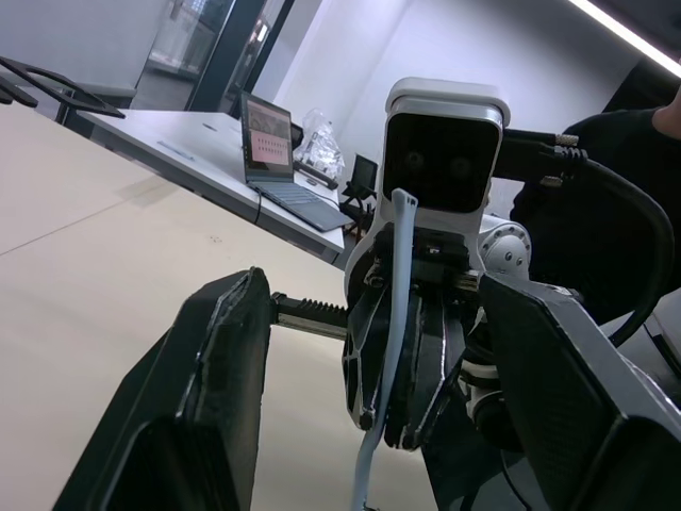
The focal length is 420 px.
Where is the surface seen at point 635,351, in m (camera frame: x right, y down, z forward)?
(0.199, 0.064, 0.277)

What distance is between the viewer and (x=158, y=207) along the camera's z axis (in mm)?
582

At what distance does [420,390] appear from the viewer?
0.309 feet

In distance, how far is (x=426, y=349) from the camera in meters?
0.11

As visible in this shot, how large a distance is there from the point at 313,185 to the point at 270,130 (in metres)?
0.29

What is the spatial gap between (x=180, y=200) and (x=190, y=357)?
25.02 inches

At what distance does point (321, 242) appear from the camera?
0.94 meters

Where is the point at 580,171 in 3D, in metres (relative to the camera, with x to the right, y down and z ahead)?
(0.093, -0.032, 0.160)

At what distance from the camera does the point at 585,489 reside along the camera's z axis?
61mm

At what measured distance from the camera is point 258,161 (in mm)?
1021

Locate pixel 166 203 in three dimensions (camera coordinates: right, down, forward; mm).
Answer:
(-247, -75, 607)

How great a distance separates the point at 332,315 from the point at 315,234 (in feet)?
2.54

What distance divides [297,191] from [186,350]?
1075 millimetres

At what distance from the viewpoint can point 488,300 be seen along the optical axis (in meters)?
0.09

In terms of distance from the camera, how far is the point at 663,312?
0.889ft

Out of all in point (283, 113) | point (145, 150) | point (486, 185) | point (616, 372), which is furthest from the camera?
point (283, 113)

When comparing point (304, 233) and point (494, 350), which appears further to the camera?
point (304, 233)

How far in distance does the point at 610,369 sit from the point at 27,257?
0.41 m

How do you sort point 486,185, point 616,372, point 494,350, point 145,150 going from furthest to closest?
point 145,150
point 486,185
point 494,350
point 616,372

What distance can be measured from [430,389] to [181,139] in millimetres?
1051

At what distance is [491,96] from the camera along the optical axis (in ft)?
0.49

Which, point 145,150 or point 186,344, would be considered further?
point 145,150

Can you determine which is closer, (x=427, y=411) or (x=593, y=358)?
(x=593, y=358)
